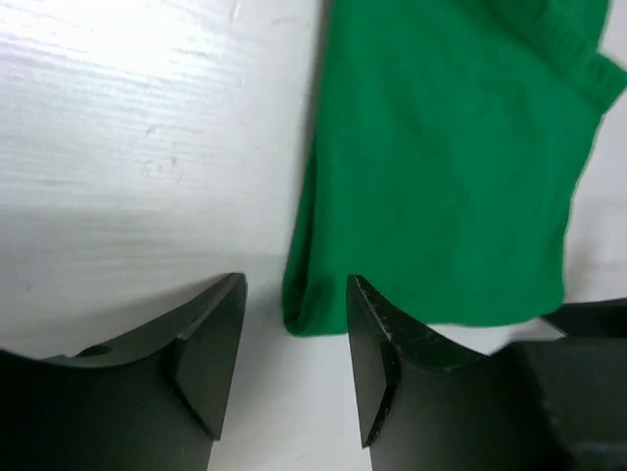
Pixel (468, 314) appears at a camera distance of 248 mm.
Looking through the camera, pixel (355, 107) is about 160 mm away.
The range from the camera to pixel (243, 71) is 136 mm.
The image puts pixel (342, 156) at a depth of 161 mm.
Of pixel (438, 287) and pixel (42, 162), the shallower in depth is pixel (42, 162).
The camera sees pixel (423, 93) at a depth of 182 mm.
